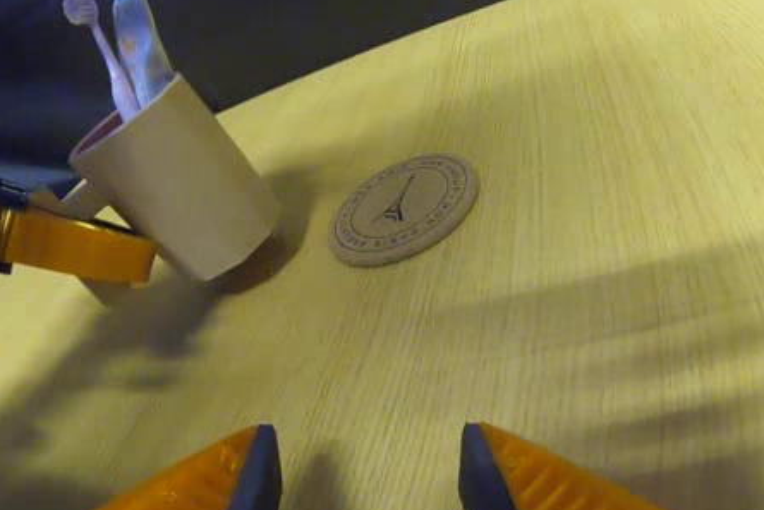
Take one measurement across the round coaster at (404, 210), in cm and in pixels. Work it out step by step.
Physical span ≈ 9.3 cm
Edges: (332, 245), (474, 174)
Span in pixels = sqrt((474 - 332)^2 + (245 - 174)^2) = 159 px
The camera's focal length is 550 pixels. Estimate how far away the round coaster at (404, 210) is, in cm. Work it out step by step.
Depth = focal length * physical span / span in pixels = 550 * 9.3 / 159 = 32.2 cm
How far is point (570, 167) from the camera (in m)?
0.262
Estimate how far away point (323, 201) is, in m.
0.364
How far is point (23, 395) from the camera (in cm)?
35.4
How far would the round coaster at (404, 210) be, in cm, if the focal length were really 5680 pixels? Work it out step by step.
Depth = focal length * physical span / span in pixels = 5680 * 9.3 / 159 = 332.2 cm
